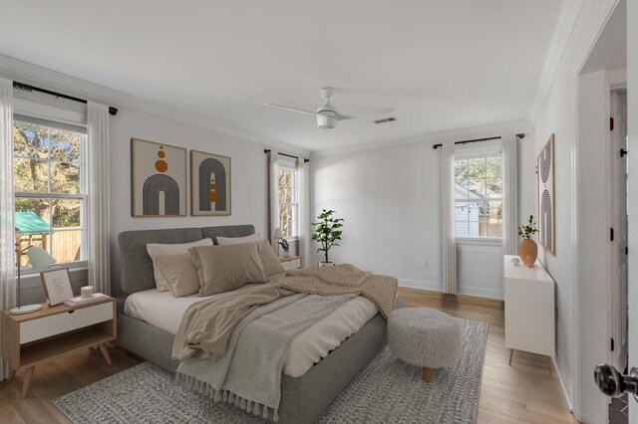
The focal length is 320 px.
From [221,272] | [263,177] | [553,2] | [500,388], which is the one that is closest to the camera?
[553,2]

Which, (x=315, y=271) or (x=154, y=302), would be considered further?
(x=315, y=271)

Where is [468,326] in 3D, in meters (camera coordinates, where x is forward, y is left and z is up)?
(3.68, -1.70, -1.31)

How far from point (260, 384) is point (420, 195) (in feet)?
13.8

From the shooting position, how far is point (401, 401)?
2.32 meters

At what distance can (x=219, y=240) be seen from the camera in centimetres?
410

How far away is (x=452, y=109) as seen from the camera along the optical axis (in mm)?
4047

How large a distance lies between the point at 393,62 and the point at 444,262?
133 inches

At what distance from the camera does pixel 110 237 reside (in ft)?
11.2

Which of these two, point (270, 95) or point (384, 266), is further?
point (384, 266)

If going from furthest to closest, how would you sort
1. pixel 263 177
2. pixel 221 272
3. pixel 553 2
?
pixel 263 177, pixel 221 272, pixel 553 2

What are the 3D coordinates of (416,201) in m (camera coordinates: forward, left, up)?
(5.45, -1.64, 0.18)

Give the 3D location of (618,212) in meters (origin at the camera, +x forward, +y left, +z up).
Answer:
(2.27, -2.10, 0.00)

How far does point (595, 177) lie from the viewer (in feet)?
6.61

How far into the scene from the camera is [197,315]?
2.43 metres

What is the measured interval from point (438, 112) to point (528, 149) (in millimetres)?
1524

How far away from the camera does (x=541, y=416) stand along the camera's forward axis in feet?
7.12

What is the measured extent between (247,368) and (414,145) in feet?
14.7

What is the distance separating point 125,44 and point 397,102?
270cm

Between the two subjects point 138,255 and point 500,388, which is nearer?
point 500,388

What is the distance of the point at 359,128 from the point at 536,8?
287 cm

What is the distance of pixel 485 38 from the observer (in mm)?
2432

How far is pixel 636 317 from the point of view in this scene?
790 millimetres
